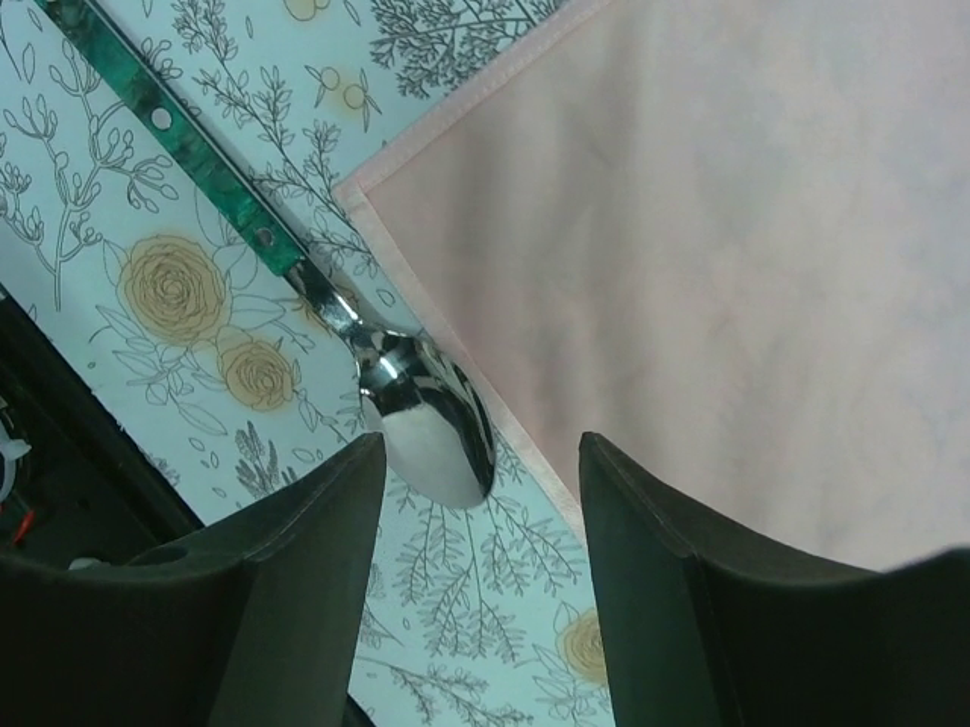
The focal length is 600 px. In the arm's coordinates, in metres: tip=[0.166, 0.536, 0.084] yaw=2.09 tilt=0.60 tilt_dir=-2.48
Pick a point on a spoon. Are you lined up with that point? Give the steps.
Spoon: pixel (419, 400)
Where the gripper would land, going straight down: (499, 376)
Gap right in the picture ≈ -0.024 m
Gap up in the picture ≈ -0.002 m
Picture right, in the arm's axes = (cos(yaw), sin(yaw)) = (cos(2.09), sin(2.09)) = (-0.496, 0.868)
Picture up, in the arm's axes = (-sin(yaw), cos(yaw)) = (-0.868, -0.496)
Move = gap right · picture right + gap up · picture up = -0.024 · (-0.496, 0.868) + (-0.002) · (-0.868, -0.496) = (0.014, -0.020) m
Target = tip + move = (0.166, 0.536) + (0.014, -0.020) = (0.180, 0.516) m
Length of the move = √(0.014² + (-0.020)²) = 0.024 m
Lined up (within 0.02 m)? 0.024 ≥ 0.02, so no
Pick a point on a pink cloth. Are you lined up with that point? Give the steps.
Pink cloth: pixel (678, 227)
Where the gripper would land, going straight down: (499, 376)
Gap right in the picture ≈ 0.056 m
Gap up in the picture ≈ 0.051 m
Picture right, in the arm's axes = (cos(yaw), sin(yaw)) = (cos(2.09), sin(2.09)) = (-0.496, 0.868)
Picture up, in the arm's axes = (-sin(yaw), cos(yaw)) = (-0.868, -0.496)
Move = gap right · picture right + gap up · picture up = 0.056 · (-0.496, 0.868) + 0.051 · (-0.868, -0.496) = (-0.072, 0.023) m
Target = tip + move = (0.166, 0.536) + (-0.072, 0.023) = (0.094, 0.559) m
Length of the move = √((-0.072)² + 0.023²) = 0.076 m
Lined up (within 0.02 m)? 0.076 ≥ 0.02, so no
